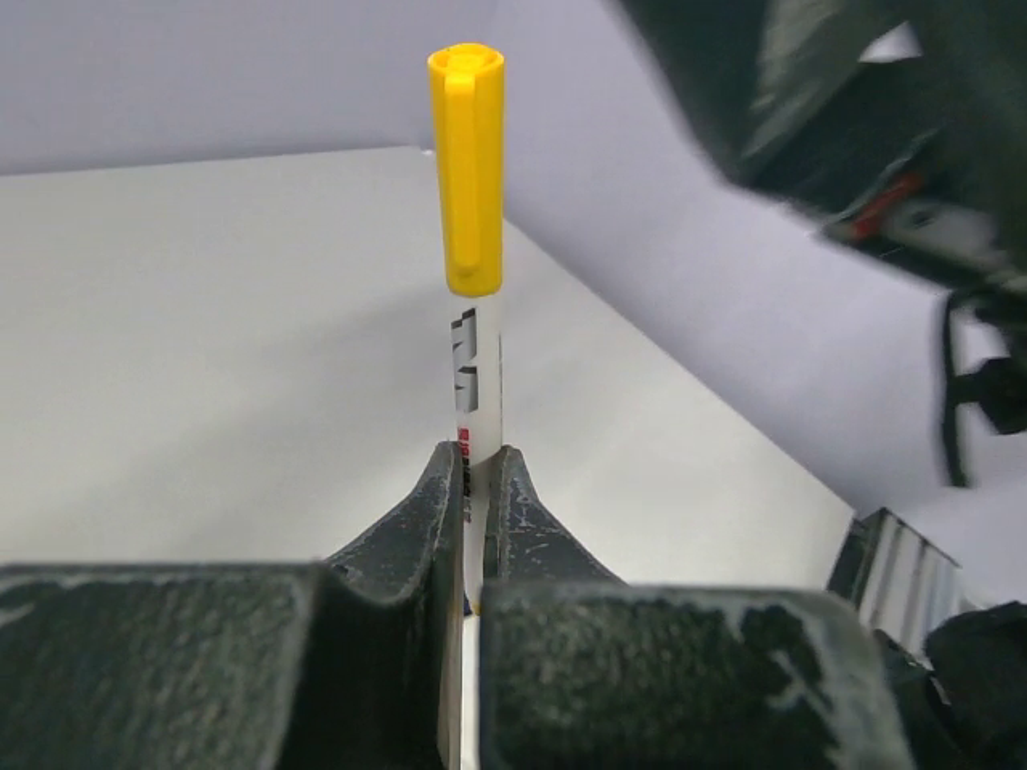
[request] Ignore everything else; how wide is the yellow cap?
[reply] Around 1.1 centimetres across.
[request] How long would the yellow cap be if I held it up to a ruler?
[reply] About 4.2 centimetres.
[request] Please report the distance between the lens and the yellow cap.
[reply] I'd say 9.7 centimetres.
